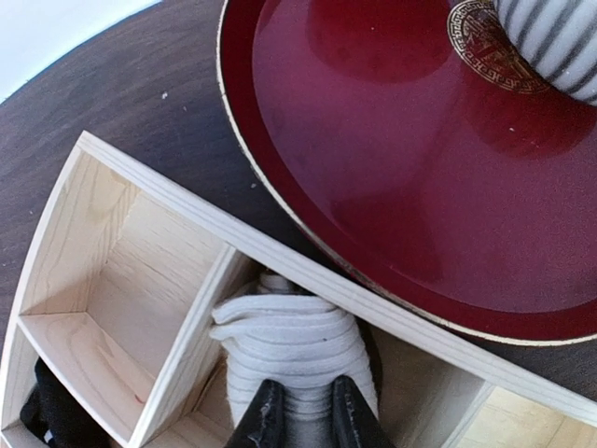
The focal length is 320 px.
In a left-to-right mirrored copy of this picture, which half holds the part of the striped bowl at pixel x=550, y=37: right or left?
Left.
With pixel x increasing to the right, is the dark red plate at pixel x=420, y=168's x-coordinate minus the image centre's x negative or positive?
Positive.
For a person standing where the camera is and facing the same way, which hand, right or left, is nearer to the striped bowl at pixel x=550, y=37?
Right.
